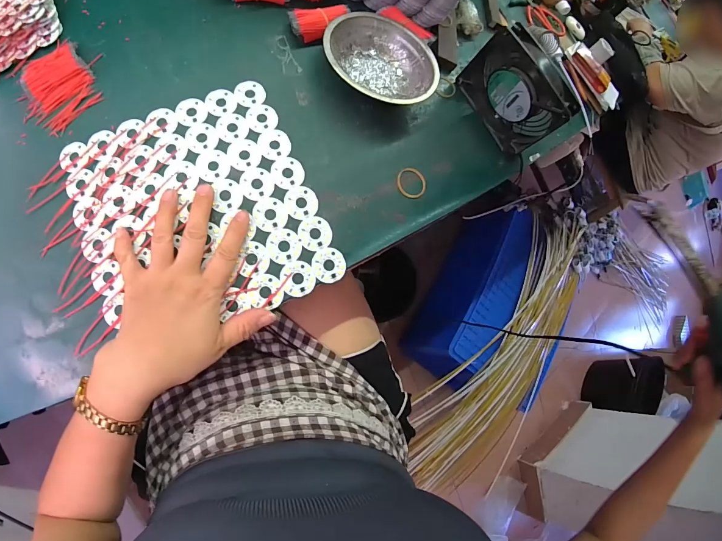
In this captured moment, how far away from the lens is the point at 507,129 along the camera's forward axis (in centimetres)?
42.6

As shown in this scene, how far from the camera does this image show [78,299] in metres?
0.251

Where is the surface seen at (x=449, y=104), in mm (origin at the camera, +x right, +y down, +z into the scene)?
(121, -200, 429)

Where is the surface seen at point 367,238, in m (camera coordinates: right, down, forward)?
(0.006, -0.030, 0.351)

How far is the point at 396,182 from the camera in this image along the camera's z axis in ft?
1.225

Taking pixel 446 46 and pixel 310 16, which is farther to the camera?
pixel 446 46

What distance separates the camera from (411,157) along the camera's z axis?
388mm

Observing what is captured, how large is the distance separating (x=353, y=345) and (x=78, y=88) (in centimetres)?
42.8

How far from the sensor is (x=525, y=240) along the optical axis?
1.078m

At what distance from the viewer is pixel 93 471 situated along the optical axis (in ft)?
0.692

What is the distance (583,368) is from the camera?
5.270 feet

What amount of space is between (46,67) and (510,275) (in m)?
1.118

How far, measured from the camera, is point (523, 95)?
36.0cm

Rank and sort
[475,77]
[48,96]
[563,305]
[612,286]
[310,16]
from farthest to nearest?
[612,286]
[563,305]
[475,77]
[310,16]
[48,96]

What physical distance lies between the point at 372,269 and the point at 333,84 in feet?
2.706

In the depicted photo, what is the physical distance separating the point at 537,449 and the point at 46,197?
68.06 inches

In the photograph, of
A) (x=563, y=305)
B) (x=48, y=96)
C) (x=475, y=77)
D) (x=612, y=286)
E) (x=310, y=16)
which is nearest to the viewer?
(x=48, y=96)

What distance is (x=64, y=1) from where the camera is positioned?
0.256 meters

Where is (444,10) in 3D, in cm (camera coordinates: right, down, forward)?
(12.6, -31.0, 37.8)

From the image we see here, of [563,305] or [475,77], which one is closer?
[475,77]

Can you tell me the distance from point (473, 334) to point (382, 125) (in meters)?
0.718

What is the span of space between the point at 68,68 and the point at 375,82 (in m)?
0.333
